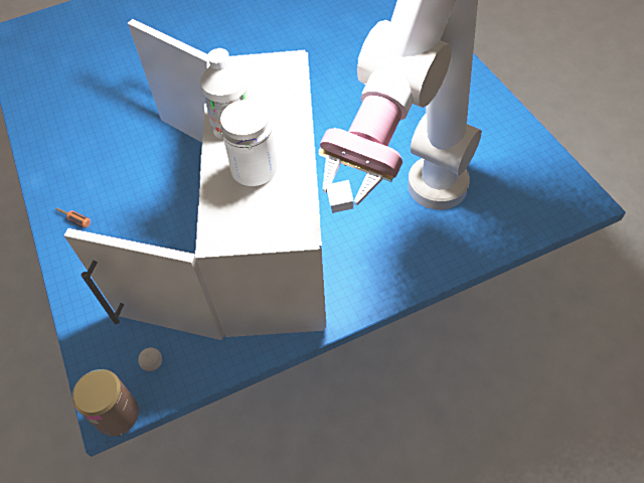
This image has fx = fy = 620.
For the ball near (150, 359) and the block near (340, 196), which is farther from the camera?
The ball.
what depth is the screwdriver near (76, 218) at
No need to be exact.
About 1.2 m.
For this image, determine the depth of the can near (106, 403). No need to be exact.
About 0.9 m.
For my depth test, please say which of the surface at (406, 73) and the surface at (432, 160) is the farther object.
The surface at (432, 160).
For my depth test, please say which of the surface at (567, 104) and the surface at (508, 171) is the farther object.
The surface at (567, 104).
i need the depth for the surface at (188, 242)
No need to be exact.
About 1.2 m.
